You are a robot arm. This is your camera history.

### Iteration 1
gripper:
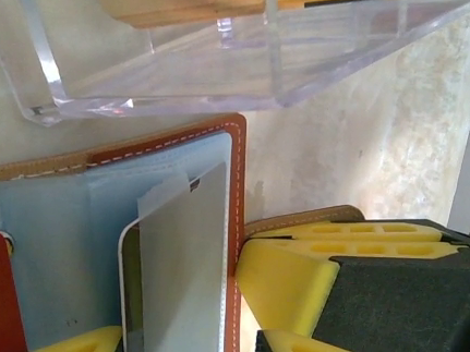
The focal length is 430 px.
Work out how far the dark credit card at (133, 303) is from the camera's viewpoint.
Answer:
Approx. 9.0 centimeters
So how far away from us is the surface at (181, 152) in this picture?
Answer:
Approx. 10.9 centimeters

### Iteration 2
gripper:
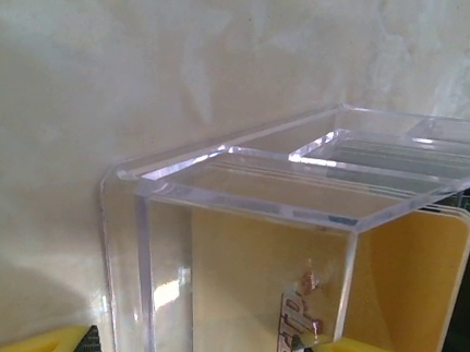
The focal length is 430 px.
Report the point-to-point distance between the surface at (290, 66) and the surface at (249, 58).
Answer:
Approx. 1.9 centimeters
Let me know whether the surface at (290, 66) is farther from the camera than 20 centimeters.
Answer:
No
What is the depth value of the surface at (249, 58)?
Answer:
Approx. 11.0 centimeters

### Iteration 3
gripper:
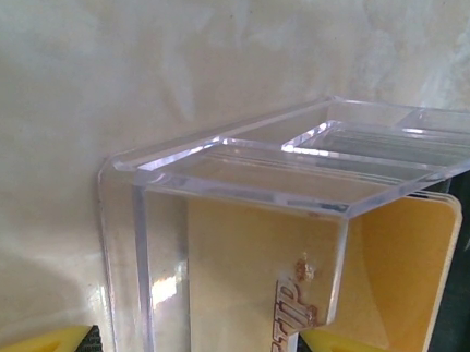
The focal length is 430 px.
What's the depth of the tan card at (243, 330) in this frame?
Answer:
Approx. 10.3 centimeters
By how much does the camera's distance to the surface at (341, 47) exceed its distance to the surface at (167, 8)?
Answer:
Approx. 6.0 centimeters
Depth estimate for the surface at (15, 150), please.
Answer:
Approx. 7.2 centimeters
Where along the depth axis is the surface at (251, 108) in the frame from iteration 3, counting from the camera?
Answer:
Approx. 12.1 centimeters

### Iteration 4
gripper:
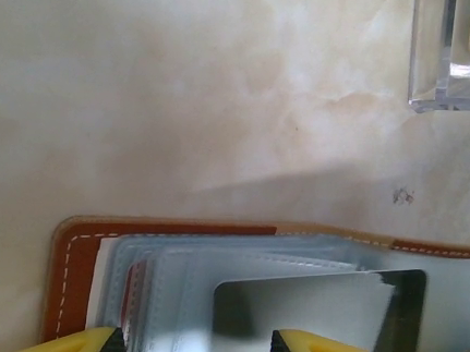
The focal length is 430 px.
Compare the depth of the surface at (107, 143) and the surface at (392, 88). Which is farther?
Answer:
The surface at (392, 88)

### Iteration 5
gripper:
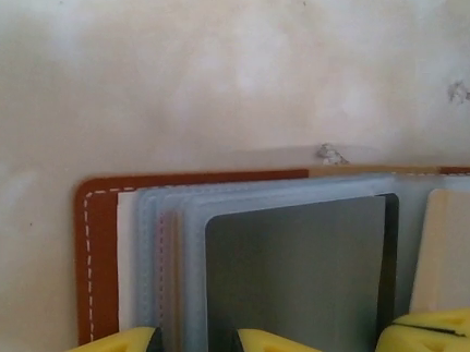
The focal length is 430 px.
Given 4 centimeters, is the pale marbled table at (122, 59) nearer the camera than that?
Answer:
No
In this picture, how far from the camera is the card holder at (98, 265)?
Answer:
Approx. 8.8 centimeters
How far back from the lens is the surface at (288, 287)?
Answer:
Approx. 10.6 centimeters

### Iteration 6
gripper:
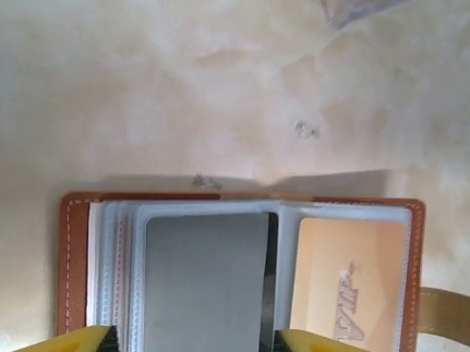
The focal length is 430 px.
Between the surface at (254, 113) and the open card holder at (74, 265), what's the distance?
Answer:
Approx. 8.9 centimeters
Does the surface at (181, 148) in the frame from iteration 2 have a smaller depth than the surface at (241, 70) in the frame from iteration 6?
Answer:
Yes
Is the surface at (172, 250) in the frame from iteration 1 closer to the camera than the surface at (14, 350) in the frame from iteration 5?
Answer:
No
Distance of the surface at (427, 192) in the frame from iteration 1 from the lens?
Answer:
Approx. 36.8 centimeters
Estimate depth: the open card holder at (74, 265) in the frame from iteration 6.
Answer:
Approx. 12.7 centimeters
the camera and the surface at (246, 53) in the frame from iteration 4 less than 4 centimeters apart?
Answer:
No
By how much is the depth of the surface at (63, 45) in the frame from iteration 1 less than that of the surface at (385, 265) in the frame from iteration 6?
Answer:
10.3 centimeters
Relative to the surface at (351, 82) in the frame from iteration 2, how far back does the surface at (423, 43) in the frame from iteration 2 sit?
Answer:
Approx. 4.0 centimeters
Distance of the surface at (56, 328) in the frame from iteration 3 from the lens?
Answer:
Approx. 8.8 centimeters
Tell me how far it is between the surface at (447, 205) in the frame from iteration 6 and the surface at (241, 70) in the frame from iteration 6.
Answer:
Approx. 15.4 centimeters
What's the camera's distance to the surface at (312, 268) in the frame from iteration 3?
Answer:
Approx. 9.0 centimeters
